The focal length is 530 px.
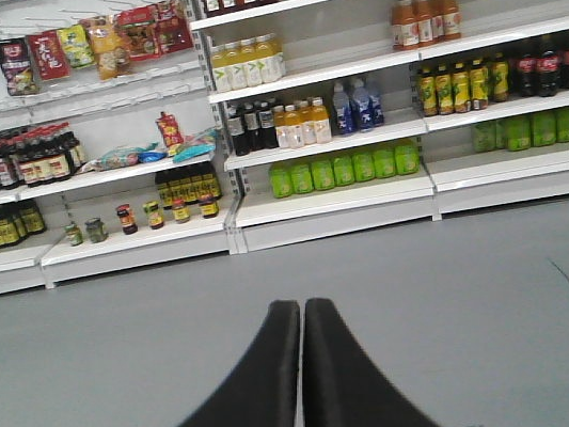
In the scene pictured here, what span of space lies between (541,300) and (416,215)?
2.438ft

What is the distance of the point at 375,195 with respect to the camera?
2294 millimetres

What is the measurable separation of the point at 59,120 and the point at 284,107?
1156 mm

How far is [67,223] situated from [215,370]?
155.7 centimetres

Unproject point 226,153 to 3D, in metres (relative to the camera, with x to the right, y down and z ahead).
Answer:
(-0.282, -0.293, 2.582)

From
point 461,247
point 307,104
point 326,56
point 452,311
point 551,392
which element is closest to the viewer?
point 551,392

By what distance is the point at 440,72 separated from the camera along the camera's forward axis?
222.5 centimetres

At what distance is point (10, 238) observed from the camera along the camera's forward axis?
2709 mm

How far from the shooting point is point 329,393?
0.08 m

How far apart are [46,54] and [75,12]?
0.24m

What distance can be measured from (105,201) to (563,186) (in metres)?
2.16

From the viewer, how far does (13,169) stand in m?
2.50

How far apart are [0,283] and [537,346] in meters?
2.30

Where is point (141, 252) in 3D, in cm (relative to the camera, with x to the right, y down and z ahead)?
(-65.3, 17.9, 244.2)

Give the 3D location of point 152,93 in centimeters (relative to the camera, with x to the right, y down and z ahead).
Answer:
(-63.5, -57.6, 255.8)

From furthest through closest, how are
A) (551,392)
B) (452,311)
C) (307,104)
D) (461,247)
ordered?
(307,104), (461,247), (452,311), (551,392)

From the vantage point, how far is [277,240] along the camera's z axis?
2379mm

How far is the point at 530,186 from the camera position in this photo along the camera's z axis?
7.192ft

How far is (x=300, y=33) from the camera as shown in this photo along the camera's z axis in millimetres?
2411

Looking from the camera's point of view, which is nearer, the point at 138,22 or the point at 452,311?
the point at 452,311

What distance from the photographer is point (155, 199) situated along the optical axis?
2722mm

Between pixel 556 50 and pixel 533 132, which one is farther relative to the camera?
pixel 533 132
